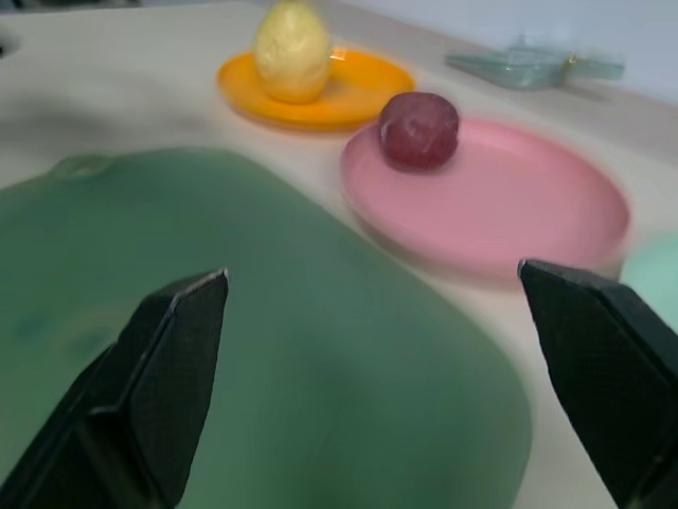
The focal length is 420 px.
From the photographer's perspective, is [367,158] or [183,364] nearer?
[183,364]

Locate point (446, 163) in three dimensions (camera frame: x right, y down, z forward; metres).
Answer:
(0.090, -0.072, 0.334)

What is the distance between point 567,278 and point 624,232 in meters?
0.208

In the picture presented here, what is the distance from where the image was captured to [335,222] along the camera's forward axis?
0.271 meters

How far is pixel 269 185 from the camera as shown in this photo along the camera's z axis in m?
0.298

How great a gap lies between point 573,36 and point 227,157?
0.509 m

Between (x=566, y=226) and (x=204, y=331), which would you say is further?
(x=566, y=226)

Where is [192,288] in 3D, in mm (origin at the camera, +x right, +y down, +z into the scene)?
(-27, 7, 81)

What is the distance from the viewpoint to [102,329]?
0.196m

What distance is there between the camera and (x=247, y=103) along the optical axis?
37.8cm

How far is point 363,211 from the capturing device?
26.6cm

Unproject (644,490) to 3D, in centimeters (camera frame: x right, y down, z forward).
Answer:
(4.8, 3.6, 6.4)

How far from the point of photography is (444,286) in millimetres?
234

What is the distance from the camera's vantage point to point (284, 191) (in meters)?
0.293

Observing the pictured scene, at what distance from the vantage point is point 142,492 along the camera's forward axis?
0.062 metres

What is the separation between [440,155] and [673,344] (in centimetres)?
27.4

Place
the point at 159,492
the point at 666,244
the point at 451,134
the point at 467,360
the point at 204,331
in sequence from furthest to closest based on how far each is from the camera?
the point at 451,134 → the point at 666,244 → the point at 467,360 → the point at 204,331 → the point at 159,492

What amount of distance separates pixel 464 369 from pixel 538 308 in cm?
10.9

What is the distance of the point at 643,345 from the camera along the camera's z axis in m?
0.063

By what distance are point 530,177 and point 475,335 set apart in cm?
17.5

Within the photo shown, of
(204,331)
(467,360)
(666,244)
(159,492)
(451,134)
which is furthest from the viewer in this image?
(451,134)

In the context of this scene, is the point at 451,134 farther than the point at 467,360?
Yes

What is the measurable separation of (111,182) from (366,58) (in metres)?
0.312
